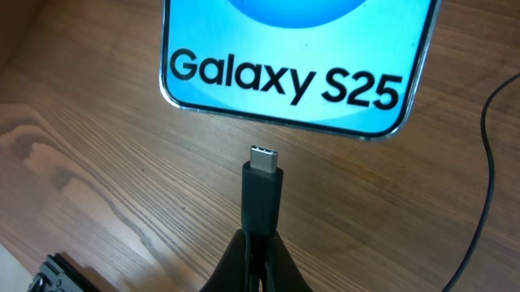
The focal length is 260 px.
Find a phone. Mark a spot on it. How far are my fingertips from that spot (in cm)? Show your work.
Where the fingertips would meet: pixel (256, 242), depth ≈ 9.5 cm
Phone: pixel (309, 64), depth ≈ 6.5 cm
Forward = object depth − fingertip depth = 6.5 − 9.5 = -3.0 cm
Right of the fingertips ≈ 1.3 cm
Down from the fingertips ≈ -5.5 cm
Total distance = √(forward² + right² + down²) = √((-3.0)² + 1.3² + (-5.5)²) = 6.4 cm
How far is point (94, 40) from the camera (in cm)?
54.6
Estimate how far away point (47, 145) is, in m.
0.510
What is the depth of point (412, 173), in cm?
34.7
